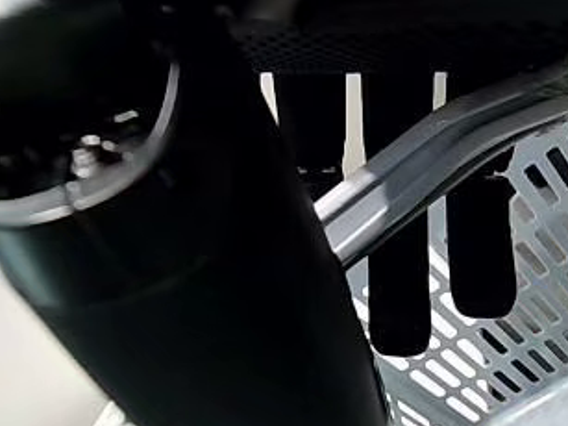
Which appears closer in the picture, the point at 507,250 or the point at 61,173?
the point at 61,173

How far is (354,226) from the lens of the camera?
0.091 m

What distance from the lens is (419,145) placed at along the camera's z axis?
0.089 metres

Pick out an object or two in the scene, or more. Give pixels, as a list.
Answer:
- wire handle [467,141]

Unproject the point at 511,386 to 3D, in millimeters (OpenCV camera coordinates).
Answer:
(165, 125, 383)

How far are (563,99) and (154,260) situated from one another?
70mm

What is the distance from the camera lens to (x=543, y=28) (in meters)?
0.068

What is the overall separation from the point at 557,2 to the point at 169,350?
0.185ft

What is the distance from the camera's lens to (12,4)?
2.19 inches

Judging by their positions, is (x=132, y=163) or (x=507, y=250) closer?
(x=132, y=163)

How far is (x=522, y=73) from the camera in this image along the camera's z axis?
0.280 feet

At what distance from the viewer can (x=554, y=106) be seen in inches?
3.46

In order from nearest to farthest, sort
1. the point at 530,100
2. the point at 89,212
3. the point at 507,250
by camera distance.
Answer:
the point at 89,212 → the point at 530,100 → the point at 507,250

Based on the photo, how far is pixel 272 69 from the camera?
85 millimetres

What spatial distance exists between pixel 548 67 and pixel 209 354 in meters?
0.067

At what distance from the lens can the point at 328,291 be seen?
6.4cm

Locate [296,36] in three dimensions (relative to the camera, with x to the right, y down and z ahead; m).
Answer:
(0.002, -0.021, 0.069)
